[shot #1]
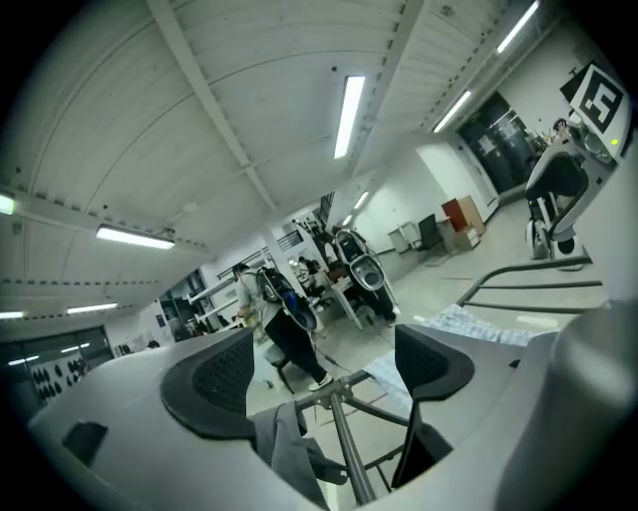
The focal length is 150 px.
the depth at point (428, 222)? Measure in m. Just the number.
2.63
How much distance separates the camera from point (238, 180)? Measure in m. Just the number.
1.94
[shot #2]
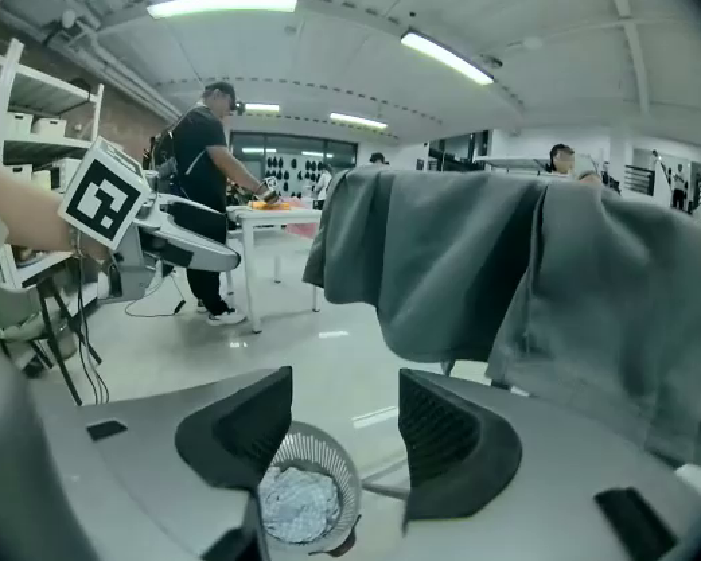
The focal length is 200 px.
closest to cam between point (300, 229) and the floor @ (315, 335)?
floor @ (315, 335)
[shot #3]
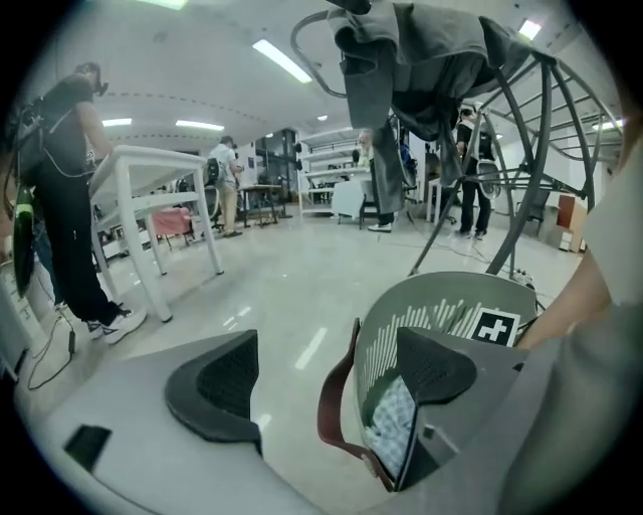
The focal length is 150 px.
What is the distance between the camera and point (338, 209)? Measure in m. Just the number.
2.31
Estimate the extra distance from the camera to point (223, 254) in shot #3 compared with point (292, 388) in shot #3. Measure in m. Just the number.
1.03
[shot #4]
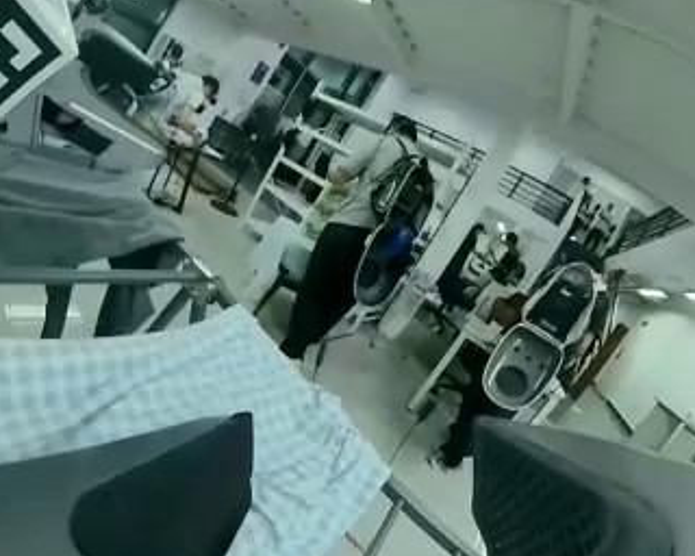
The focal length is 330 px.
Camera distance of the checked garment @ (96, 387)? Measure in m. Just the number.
0.26
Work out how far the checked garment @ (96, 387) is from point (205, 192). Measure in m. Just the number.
4.77
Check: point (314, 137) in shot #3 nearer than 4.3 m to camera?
Yes
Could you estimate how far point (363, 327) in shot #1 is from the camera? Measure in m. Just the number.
2.23
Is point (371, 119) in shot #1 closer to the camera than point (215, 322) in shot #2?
No
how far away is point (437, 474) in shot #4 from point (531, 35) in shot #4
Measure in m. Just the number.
3.15
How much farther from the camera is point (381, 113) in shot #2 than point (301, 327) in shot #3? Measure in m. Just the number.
2.98
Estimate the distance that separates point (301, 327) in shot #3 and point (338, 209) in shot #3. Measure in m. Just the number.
2.06
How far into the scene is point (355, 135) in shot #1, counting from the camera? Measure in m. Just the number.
2.22
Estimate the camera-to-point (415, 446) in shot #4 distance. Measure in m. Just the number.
1.96
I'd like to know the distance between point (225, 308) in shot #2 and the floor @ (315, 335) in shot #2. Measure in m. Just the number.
0.70
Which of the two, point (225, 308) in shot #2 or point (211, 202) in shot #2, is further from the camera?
point (225, 308) in shot #2
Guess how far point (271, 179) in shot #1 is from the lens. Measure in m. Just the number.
2.34
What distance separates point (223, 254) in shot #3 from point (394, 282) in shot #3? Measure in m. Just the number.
1.51
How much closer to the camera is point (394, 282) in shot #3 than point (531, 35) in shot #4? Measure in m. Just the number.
1.13
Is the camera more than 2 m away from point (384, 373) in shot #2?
No
